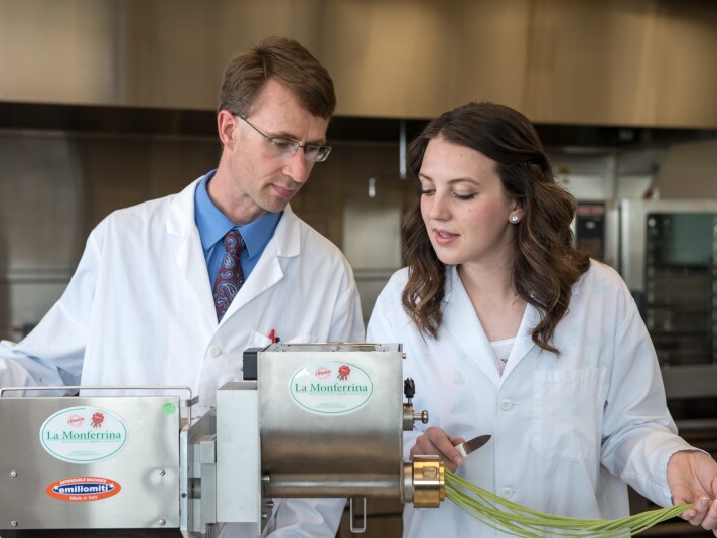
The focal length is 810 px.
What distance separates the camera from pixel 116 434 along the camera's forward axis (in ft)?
3.52

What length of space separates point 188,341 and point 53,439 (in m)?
0.67

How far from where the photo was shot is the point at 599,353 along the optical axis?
1644mm

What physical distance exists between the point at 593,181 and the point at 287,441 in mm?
3837

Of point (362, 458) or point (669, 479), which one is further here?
point (669, 479)

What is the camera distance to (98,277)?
1789 millimetres

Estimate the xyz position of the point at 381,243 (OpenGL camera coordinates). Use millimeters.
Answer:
(119, 135, -4281)

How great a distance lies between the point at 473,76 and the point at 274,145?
7.40ft

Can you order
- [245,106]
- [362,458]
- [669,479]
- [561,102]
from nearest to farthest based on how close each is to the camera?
[362,458] → [669,479] → [245,106] → [561,102]

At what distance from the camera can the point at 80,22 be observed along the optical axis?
334 centimetres

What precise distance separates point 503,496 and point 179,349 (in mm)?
733

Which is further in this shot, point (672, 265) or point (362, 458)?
point (672, 265)

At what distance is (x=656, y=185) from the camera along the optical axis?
451cm

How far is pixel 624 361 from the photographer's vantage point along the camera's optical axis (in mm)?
1654

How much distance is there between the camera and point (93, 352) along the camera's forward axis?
175 centimetres

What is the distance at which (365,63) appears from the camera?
11.9ft

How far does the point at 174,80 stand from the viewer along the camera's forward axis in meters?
3.41

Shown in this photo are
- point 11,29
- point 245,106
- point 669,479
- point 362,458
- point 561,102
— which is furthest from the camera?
point 561,102

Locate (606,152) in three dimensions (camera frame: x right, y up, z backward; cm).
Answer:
(139, 65, -458)

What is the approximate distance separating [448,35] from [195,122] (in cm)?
123

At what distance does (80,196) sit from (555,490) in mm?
3063

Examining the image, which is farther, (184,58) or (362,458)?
(184,58)

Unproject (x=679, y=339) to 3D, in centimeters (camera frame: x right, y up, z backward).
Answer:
(150, -33, -381)
